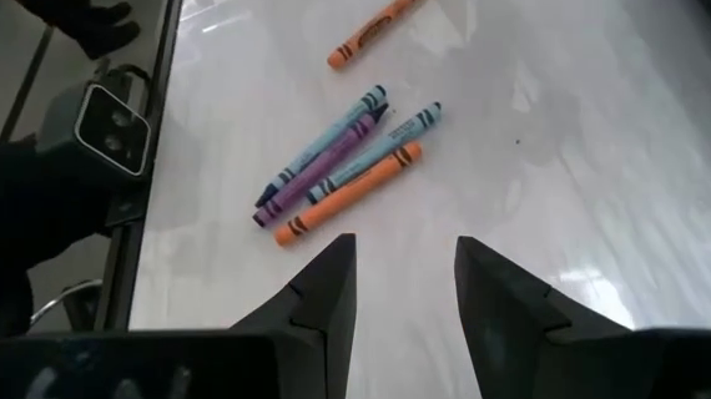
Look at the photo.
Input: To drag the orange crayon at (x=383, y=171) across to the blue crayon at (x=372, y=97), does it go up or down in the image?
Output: up
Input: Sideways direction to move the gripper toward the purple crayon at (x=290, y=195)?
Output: left
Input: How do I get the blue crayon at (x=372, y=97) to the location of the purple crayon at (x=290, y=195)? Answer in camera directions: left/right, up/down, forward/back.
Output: 42 mm to the left / 52 mm down / 13 mm back
